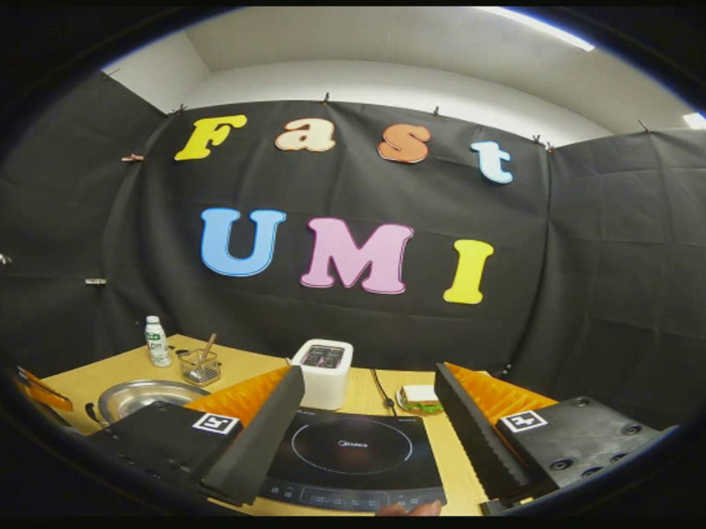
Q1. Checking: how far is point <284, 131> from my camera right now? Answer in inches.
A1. The camera is 34.1 in from point <284, 131>.

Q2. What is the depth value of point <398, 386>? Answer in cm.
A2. That's 65.4 cm.

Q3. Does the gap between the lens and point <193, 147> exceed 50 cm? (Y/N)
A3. Y

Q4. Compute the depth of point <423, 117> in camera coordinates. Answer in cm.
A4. Close to 84.6 cm.

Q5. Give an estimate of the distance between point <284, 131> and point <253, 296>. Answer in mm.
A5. I'd say 765 mm.

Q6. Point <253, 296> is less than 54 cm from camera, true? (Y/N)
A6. N

